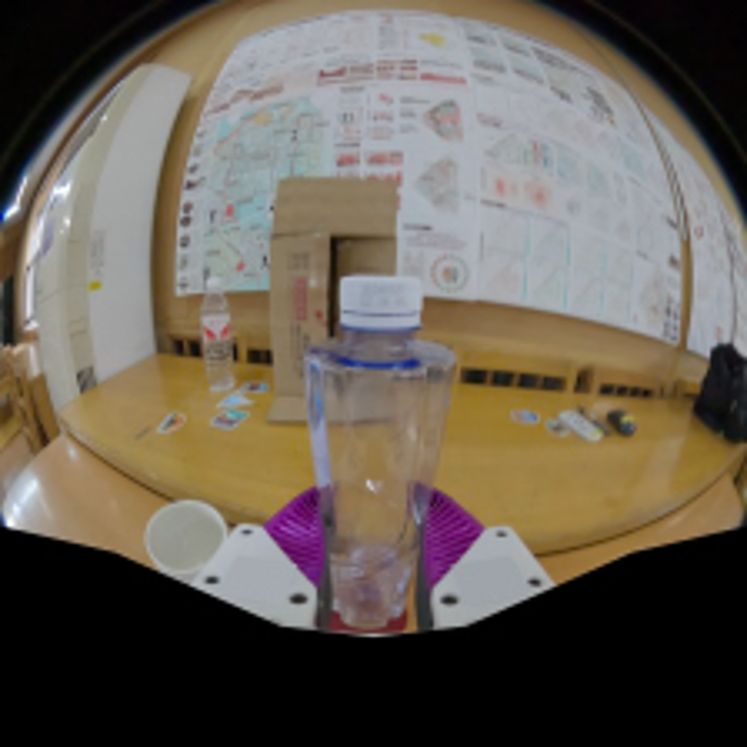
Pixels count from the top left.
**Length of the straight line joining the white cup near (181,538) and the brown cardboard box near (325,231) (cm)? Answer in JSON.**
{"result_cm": 47.2}

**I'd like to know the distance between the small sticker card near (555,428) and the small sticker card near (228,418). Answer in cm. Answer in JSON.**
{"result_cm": 58.9}

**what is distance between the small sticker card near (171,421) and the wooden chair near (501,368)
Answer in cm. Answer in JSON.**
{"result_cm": 72.0}

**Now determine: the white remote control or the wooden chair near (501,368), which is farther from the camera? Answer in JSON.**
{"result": "wooden chair"}

